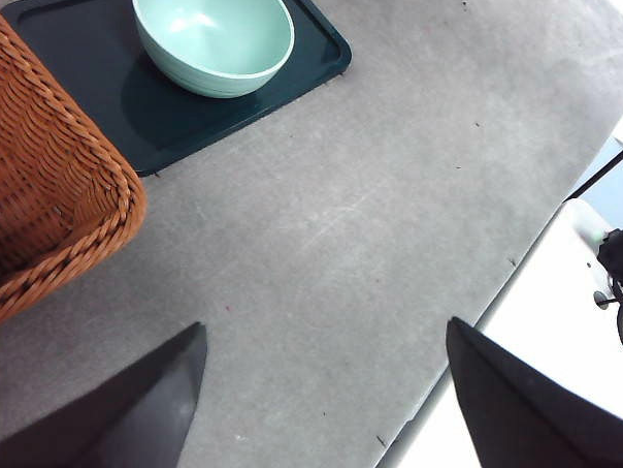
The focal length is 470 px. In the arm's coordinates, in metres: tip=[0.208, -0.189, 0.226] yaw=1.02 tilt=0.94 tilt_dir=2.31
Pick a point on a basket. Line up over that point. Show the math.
Basket: at (54, 198)
Where the gripper would land: (215, 429)
Offset right in the picture ~ -0.118 m
Offset up in the picture ~ 0.126 m
Picture right, in the arm's axes = (cos(yaw), sin(yaw)) = (cos(1.02), sin(1.02)) = (0.523, 0.852)
Picture up, in the arm's axes = (-sin(yaw), cos(yaw)) = (-0.852, 0.523)
Move = offset right * picture right + offset up * picture up = -0.118 * (0.523, 0.852) + 0.126 * (-0.852, 0.523) = (-0.169, -0.035) m
Goal = tip + move = (0.208, -0.189) + (-0.169, -0.035) = (0.039, -0.224) m
Distance to move = sqrt((-0.169)**2 + (-0.035)**2) = 0.173 m
Lined up already (within 0.02 m)? 0.173 >= 0.02, so no
